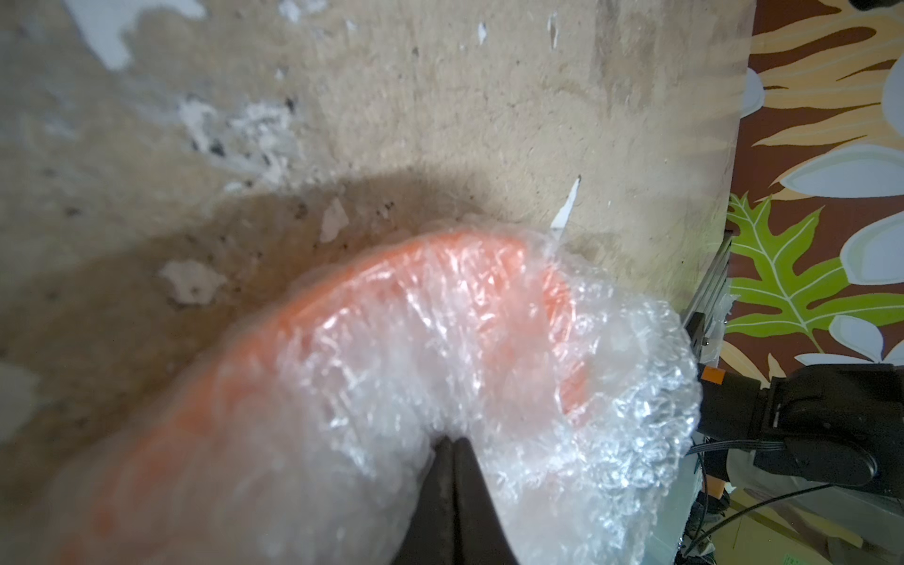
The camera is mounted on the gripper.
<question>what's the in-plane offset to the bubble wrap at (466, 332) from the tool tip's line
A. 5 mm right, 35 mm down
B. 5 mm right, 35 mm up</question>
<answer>B</answer>
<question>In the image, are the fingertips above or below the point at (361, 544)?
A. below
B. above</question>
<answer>B</answer>
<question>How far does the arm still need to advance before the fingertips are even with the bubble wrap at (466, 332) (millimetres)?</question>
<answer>11 mm</answer>
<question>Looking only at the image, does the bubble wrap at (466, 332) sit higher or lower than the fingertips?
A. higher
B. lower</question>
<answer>A</answer>
